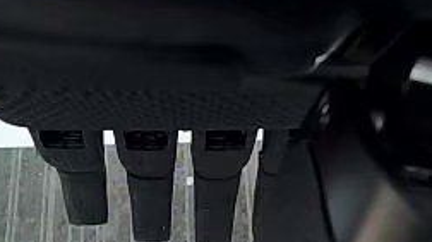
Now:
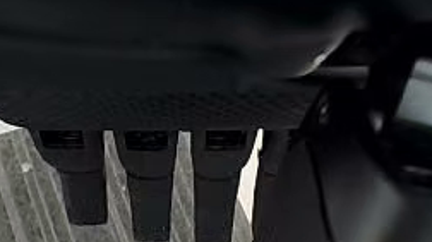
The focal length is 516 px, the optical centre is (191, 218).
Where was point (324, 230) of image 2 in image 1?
on the gripper
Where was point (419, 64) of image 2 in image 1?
on the gripper
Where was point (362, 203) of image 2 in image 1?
on the gripper
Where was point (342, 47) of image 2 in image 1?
on the gripper
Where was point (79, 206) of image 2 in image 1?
on the gripper
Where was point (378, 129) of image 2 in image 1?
on the gripper
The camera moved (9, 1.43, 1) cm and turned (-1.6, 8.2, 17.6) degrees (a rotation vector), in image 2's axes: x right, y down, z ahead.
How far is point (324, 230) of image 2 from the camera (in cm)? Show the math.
In image 1: it moves with the camera, so can't triangulate
Depth ≈ 6.4 cm
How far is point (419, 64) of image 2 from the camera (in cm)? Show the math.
In image 1: it moves with the camera, so can't triangulate
Depth ≈ 5.5 cm
